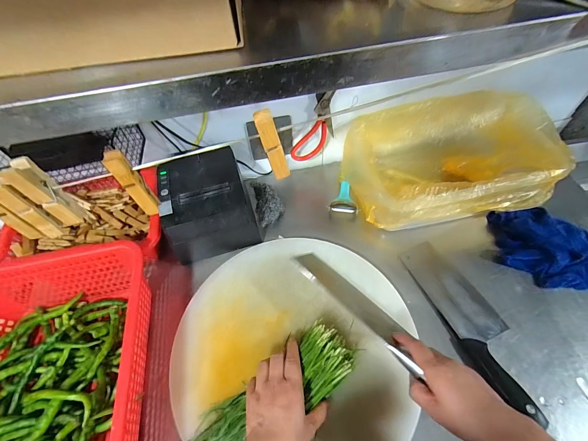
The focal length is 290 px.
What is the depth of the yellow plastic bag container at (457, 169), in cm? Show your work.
Endpoints: (341, 178), (565, 143)
True size ≈ 43.7 cm
Size in the image = √((565 - 341)² + (178 - 143)²) = 227 px
Distance from the camera = focal length × true size / size in the image = 290 × 43.7 / 227 = 55.8 cm
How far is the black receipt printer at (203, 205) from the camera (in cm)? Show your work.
Endpoints: (197, 150), (226, 252)
True size ≈ 19.9 cm
Size in the image = √((226 - 197)² + (252 - 150)²) = 106 px
Distance from the camera = focal length × true size / size in the image = 290 × 19.9 / 106 = 54.4 cm
